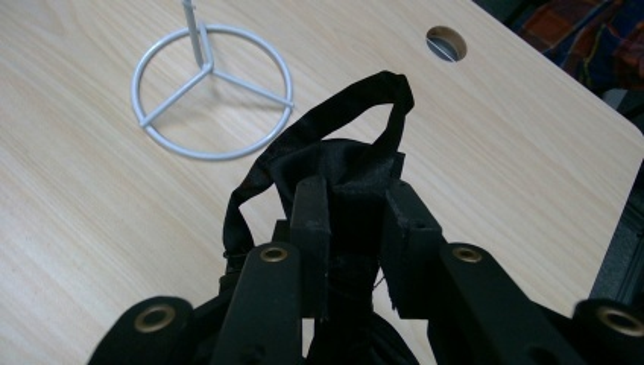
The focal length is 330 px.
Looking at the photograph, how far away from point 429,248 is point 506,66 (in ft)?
1.26

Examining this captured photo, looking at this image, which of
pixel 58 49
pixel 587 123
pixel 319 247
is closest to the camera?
pixel 319 247

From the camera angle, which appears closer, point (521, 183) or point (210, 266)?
point (210, 266)

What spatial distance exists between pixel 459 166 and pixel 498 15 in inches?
50.78

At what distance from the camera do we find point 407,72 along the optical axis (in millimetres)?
345

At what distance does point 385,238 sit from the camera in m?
0.09

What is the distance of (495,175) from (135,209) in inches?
12.64

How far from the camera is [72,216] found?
23.9 cm

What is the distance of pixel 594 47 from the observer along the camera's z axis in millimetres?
806

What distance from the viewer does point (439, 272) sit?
0.07 meters

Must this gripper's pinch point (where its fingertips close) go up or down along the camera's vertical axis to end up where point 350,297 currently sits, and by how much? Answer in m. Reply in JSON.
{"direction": "down", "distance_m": 0.026}

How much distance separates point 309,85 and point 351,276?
0.828 feet

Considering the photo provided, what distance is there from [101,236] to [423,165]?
0.27m

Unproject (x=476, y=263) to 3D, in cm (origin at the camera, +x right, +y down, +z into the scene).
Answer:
(3.2, 1.7, 6.8)

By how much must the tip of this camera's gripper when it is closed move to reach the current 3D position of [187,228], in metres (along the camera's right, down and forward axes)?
(-0.111, 0.029, 0.139)

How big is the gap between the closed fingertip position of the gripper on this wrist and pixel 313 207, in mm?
29

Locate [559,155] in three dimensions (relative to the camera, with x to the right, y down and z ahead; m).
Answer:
(0.252, -0.028, 0.346)

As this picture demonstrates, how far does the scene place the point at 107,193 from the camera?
0.25m

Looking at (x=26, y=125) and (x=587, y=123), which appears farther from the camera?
(x=587, y=123)

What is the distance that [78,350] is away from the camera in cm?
21.3

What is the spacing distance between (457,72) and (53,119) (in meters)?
0.38

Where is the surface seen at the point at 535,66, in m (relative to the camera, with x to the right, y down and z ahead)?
(0.252, -0.136, 0.385)

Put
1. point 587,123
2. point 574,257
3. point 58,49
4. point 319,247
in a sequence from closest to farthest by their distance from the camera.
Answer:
point 319,247 < point 58,49 < point 574,257 < point 587,123

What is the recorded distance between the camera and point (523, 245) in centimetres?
30.2

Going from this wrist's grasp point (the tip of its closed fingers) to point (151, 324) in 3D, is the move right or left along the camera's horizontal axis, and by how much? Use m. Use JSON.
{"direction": "left", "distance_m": 0.039}

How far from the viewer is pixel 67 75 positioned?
0.901ft

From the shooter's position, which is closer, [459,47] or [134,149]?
[134,149]
